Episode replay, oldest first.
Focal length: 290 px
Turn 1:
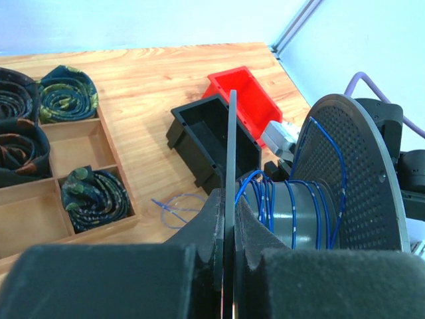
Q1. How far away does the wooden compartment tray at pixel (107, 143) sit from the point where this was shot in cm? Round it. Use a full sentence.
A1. Measured from the camera, the wooden compartment tray at pixel (107, 143) is 46 cm away.

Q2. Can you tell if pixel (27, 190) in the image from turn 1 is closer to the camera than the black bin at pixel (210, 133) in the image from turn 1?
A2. yes

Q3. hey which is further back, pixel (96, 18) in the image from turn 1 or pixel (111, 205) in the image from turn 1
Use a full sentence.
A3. When pixel (96, 18) in the image from turn 1 and pixel (111, 205) in the image from turn 1 are compared by camera distance, the farther is pixel (96, 18) in the image from turn 1.

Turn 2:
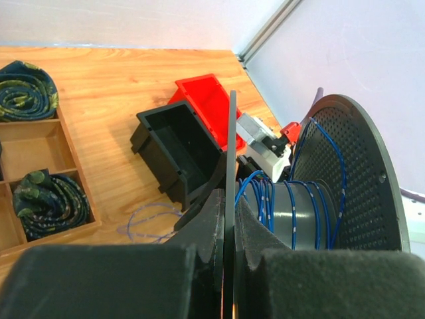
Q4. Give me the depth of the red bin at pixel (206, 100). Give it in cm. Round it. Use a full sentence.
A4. In this image, the depth of the red bin at pixel (206, 100) is roughly 69 cm.

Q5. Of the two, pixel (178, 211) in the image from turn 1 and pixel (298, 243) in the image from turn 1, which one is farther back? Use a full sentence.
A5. As for pixel (178, 211) in the image from turn 1 and pixel (298, 243) in the image from turn 1, the farther away is pixel (178, 211) in the image from turn 1.

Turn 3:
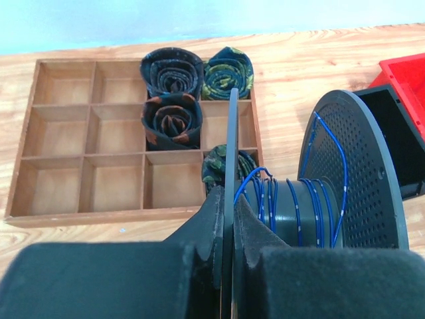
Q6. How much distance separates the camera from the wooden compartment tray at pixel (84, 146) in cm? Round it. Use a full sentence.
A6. The scene depth at the wooden compartment tray at pixel (84, 146) is 42 cm.

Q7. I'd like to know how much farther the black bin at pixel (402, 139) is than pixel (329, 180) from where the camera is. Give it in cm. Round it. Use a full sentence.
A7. Relative to the camera, the black bin at pixel (402, 139) is deeper than pixel (329, 180) by 27 cm.

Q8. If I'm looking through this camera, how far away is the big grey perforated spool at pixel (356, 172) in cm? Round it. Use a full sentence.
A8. The distance from the camera to the big grey perforated spool at pixel (356, 172) is 14 cm.

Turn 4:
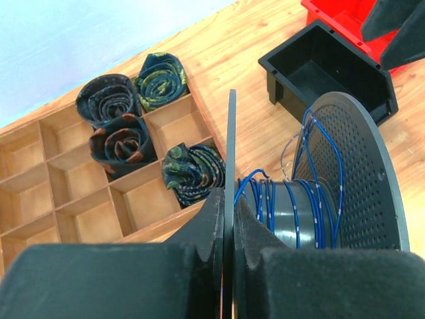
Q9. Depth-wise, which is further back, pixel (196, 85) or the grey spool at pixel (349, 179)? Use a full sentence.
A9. Of pixel (196, 85) and the grey spool at pixel (349, 179), the one with the larger depth is pixel (196, 85).

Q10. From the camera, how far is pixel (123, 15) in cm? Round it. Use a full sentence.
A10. The scene depth at pixel (123, 15) is 51 cm.

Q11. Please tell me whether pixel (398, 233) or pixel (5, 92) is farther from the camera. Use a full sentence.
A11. Of pixel (398, 233) and pixel (5, 92), the more remote from the camera is pixel (5, 92).

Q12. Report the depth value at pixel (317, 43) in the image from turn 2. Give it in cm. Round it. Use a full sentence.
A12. The distance between the lens and pixel (317, 43) in the image from turn 2 is 80 cm.

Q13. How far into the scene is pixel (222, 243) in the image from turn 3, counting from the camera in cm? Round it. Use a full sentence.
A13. The distance between the lens and pixel (222, 243) in the image from turn 3 is 9 cm.

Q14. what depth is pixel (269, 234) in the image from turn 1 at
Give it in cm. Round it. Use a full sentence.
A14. The depth of pixel (269, 234) in the image from turn 1 is 9 cm.

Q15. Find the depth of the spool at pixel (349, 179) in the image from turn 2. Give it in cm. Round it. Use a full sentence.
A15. The distance between the lens and the spool at pixel (349, 179) in the image from turn 2 is 14 cm.

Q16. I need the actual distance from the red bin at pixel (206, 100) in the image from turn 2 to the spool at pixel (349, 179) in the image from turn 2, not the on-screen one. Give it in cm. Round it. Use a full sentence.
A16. In the real scene, the red bin at pixel (206, 100) in the image from turn 2 and the spool at pixel (349, 179) in the image from turn 2 are separated by 58 cm, point to point.

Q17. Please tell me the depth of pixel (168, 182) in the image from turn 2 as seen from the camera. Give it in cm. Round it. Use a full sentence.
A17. The depth of pixel (168, 182) in the image from turn 2 is 51 cm.

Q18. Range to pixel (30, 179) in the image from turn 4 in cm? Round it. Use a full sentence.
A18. Pixel (30, 179) in the image from turn 4 appears at a camera distance of 48 cm.

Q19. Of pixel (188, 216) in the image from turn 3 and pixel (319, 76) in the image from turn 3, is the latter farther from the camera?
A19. yes

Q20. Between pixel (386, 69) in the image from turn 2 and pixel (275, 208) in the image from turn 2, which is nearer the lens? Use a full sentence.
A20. In the comparison between pixel (275, 208) in the image from turn 2 and pixel (386, 69) in the image from turn 2, the closer to the camera is pixel (275, 208) in the image from turn 2.

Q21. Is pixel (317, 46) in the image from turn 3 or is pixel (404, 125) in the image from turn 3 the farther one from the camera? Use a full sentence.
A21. Of the two, pixel (317, 46) in the image from turn 3 and pixel (404, 125) in the image from turn 3, the farther is pixel (317, 46) in the image from turn 3.

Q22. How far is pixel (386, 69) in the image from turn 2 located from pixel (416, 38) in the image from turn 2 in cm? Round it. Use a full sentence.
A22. Between pixel (386, 69) in the image from turn 2 and pixel (416, 38) in the image from turn 2, the distance is 9 cm.

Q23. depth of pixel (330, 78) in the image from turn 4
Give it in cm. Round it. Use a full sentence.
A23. The scene depth at pixel (330, 78) in the image from turn 4 is 47 cm.

